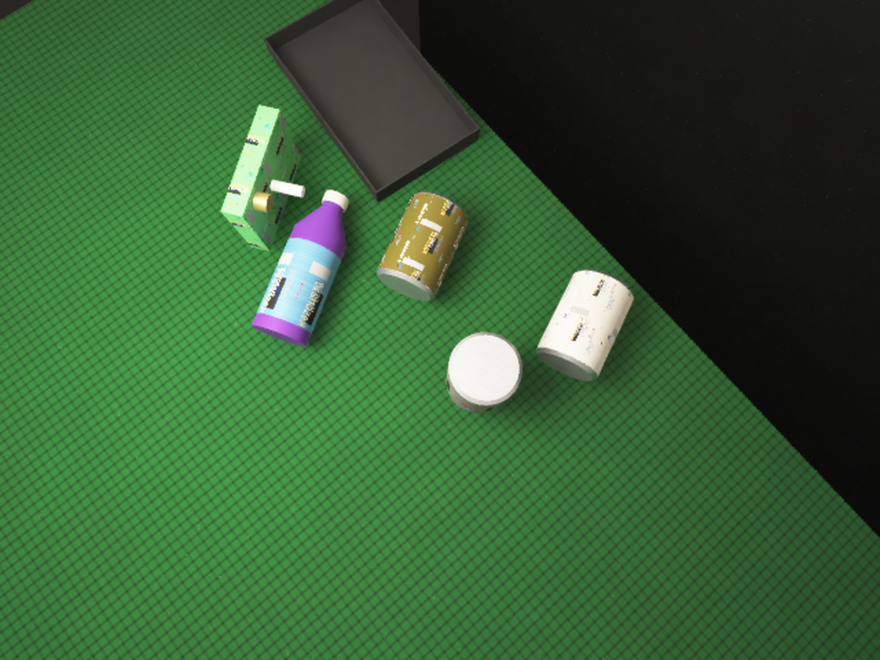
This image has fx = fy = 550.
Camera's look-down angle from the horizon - 77 deg
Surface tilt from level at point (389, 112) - 0 deg
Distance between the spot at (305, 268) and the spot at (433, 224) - 0.152 meters
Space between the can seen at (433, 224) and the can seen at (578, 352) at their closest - 0.131 meters
